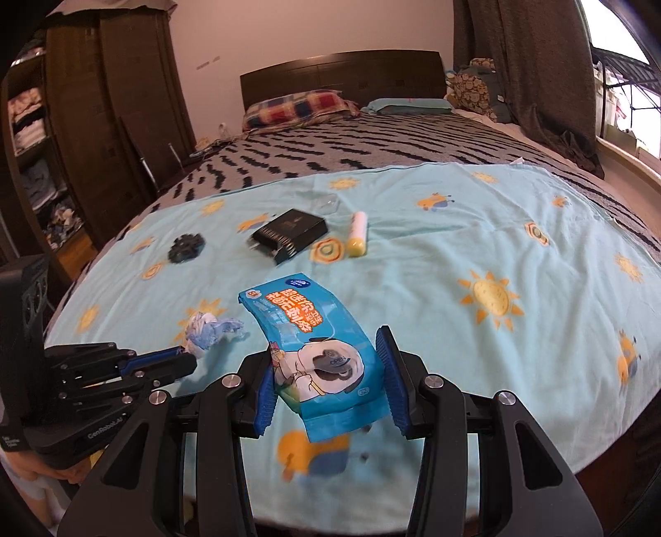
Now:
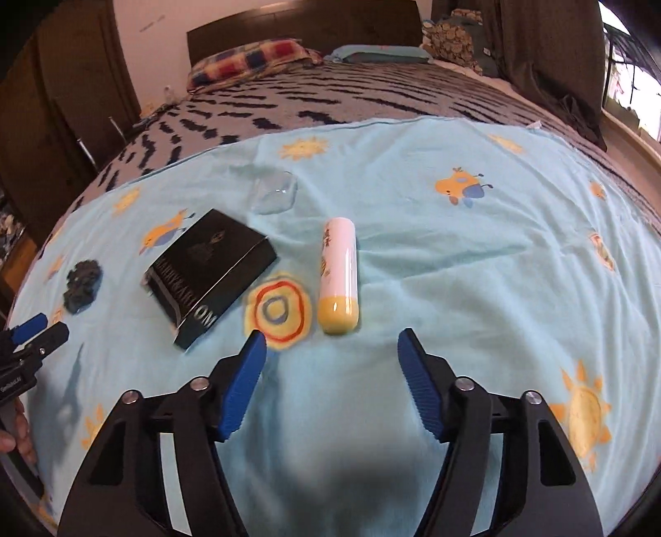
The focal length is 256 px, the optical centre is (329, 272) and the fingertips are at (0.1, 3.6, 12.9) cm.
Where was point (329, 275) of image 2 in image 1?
[353, 232]
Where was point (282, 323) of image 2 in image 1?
[329, 254]
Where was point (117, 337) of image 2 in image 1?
[222, 270]
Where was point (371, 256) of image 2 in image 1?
[374, 229]
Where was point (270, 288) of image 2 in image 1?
[324, 242]
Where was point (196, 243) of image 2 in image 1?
[285, 221]
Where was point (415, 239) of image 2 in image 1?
[397, 223]
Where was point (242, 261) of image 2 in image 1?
[312, 227]
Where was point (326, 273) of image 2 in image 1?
[351, 231]
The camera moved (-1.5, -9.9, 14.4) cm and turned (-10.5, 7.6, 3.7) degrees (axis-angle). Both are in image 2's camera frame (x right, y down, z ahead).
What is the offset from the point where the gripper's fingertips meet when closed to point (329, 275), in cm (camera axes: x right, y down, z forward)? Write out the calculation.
Match in image 1: (353, 232)
Lens distortion: small
With the camera's turn undone = (353, 232) rotated by (10.5, -7.6, -3.7) degrees = (315, 182)
Shift in y = 182 - 275 = -93 px
Pixels from centre = 182 - 272 = -90 px
Depth = (focal length * move down - pixels from centre * move ahead) / shift = (256 * (-9.9) - (-90) * 14.4) / (-93) = (-2534.4 - (-1296)) / (-93) = -1238.4 / (-93) = 13.3 cm
Right of the camera = (x - centre x) * depth / focal length = (329 - 329) * 13.3 / 256 = 0.0 cm
Down from the camera = (y - centre y) * depth / focal length = (275 - 272) * 13.3 / 256 = 0.2 cm
Offset = (right, down, depth) - fingertips = (0.0, 0.2, 13.3) - (0.1, 3.6, 12.9) = (-0.1, -3.4, 0.4) cm
Between the fingers? no
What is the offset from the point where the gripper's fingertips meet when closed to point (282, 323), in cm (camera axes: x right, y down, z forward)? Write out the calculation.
Match in image 1: (329, 254)
Lens distortion: small
With the camera's turn undone = (329, 254) rotated by (10.5, -7.6, -3.7) degrees = (291, 206)
Shift in y = 206 - 323 = -117 px
Pixels from centre = 206 - 272 = -66 px
Depth = (focal length * move down - pixels from centre * move ahead) / shift = (256 * (-9.9) - (-66) * 14.4) / (-117) = (-2534.4 - (-950.4)) / (-117) = -1584 / (-117) = 13.5 cm
Right of the camera = (x - centre x) * depth / focal length = (282 - 329) * 13.5 / 256 = -2.5 cm
Down from the camera = (y - centre y) * depth / focal length = (323 - 272) * 13.5 / 256 = 2.7 cm
Offset = (right, down, depth) - fingertips = (-2.5, 2.7, 13.5) - (0.1, 3.6, 12.9) = (-2.6, -0.9, 0.6) cm
Between the fingers? maybe
